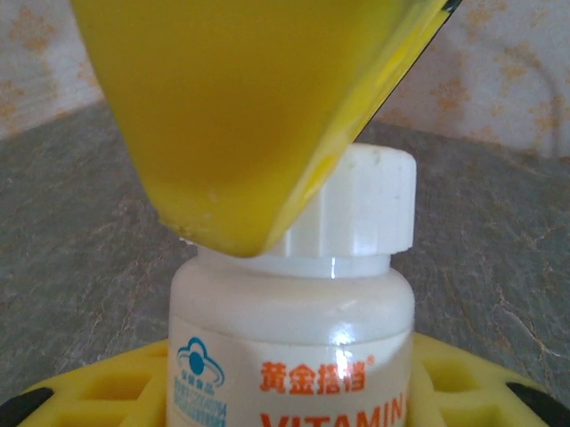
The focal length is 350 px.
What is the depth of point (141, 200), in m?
0.331
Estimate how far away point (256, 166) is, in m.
0.041
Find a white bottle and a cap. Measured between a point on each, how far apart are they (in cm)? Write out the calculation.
White bottle: at (289, 337), depth: about 5.1 cm
Cap: at (359, 215), depth: about 5.5 cm
Offset across the image: about 2.1 cm
Depth offset = 5.5 - 5.1 = 0.4 cm
Straight-line distance = sqrt(offset across the image^2 + depth offset^2) = sqrt(2.1^2 + 0.4^2) = 2.1 cm
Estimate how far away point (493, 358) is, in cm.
22.0
